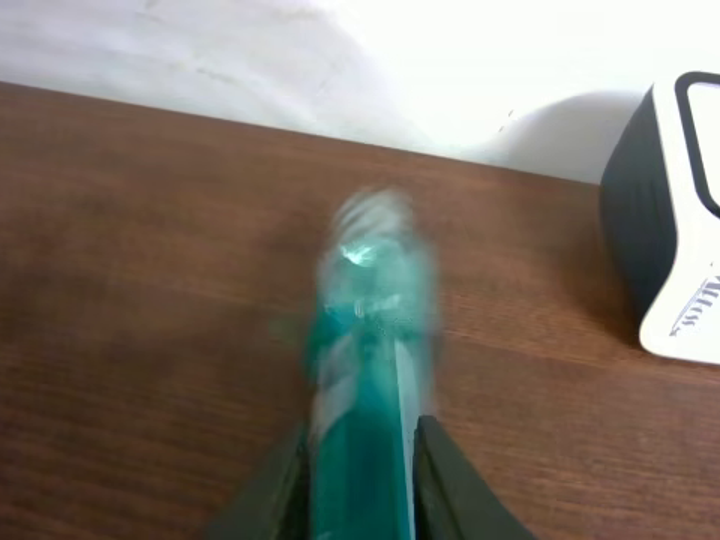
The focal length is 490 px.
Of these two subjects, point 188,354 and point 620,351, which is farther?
point 620,351

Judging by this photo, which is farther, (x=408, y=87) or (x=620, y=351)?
(x=408, y=87)

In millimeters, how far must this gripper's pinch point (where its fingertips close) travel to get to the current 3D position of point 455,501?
36

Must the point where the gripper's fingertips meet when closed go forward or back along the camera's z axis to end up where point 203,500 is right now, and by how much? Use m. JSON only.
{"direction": "forward", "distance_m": 0.071}

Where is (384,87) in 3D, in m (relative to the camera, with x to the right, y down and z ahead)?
(0.016, -0.114, 0.306)

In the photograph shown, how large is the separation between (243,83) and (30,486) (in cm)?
25.1

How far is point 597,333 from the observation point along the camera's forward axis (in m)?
0.23

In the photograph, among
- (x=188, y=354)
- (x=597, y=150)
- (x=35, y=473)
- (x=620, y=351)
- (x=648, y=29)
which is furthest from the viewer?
(x=597, y=150)

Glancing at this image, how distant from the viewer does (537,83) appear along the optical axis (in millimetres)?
288

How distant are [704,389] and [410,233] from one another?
0.519 ft

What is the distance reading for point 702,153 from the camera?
8.36 inches

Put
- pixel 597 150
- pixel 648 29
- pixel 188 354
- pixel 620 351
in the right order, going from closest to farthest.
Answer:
1. pixel 188 354
2. pixel 620 351
3. pixel 648 29
4. pixel 597 150

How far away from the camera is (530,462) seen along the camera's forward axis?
0.610 ft

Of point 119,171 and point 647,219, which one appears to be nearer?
point 647,219

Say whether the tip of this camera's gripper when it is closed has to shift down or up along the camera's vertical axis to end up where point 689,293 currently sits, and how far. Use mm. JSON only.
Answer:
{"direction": "up", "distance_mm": 24}

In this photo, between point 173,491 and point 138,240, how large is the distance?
0.13 meters

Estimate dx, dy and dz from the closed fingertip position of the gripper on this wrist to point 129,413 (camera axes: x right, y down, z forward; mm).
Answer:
(-88, 21, 90)

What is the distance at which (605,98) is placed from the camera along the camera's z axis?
0.29m

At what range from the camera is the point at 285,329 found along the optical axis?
0.22 meters

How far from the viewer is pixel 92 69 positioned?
0.33 metres

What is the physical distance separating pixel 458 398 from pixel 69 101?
0.32 m

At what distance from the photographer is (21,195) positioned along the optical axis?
0.27m

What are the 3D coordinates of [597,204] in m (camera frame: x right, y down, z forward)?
(0.151, -0.042, 0.307)

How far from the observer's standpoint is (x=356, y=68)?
0.983ft

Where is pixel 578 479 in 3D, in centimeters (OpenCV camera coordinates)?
(8.3, 7.9, 18.3)

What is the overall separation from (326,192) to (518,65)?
135mm

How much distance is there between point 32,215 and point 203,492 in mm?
181
